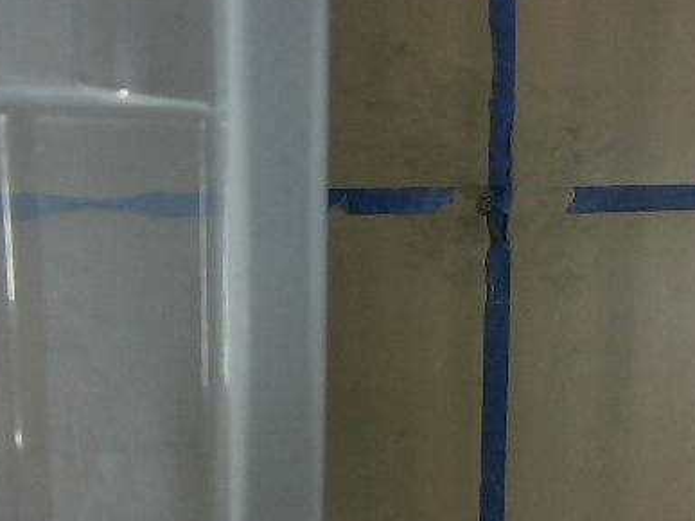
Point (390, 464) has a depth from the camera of 33.0 centimetres.
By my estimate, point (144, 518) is 33.0 centimetres from the camera.
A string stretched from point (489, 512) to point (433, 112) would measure 16.3 centimetres.
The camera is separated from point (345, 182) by 31.0 centimetres.
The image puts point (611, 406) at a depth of 33.0 centimetres.
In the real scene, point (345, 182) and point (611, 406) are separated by 14.1 centimetres, point to point.
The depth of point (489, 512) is 33.6 centimetres.
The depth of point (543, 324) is 32.3 centimetres.
